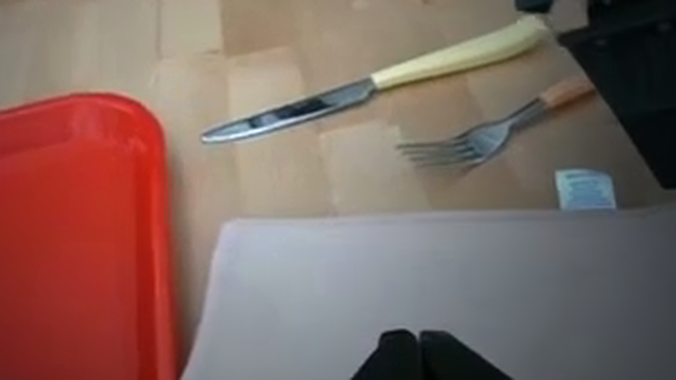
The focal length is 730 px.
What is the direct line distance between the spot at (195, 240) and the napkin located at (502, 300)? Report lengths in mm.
Roughly 157 mm.
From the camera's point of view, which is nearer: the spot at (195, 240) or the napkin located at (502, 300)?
The napkin located at (502, 300).
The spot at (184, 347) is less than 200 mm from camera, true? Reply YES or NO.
NO.
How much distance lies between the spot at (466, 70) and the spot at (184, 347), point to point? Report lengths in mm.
Roughly 241 mm.
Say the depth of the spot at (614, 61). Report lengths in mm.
Roughly 296 mm.
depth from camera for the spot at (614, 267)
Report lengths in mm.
Roughly 327 mm.
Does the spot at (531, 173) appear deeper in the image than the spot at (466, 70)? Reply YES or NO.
NO.
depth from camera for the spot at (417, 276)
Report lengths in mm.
Roughly 336 mm.
